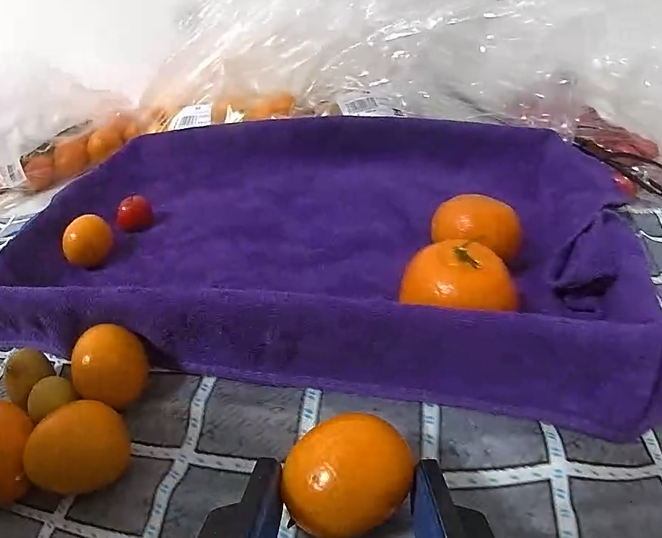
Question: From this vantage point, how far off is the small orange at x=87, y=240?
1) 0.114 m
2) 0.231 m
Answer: 2)

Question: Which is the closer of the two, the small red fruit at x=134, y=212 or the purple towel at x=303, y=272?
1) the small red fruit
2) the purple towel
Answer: 2)

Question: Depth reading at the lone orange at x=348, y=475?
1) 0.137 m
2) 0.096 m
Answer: 2)

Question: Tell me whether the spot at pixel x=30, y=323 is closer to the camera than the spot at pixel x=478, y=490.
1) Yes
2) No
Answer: 2)

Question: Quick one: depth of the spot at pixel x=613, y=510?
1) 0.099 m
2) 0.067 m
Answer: 1)

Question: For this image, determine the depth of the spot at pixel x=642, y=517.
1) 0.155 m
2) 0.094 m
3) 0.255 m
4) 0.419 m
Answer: 2)

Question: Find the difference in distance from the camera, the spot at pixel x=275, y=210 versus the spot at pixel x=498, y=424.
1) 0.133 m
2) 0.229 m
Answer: 1)

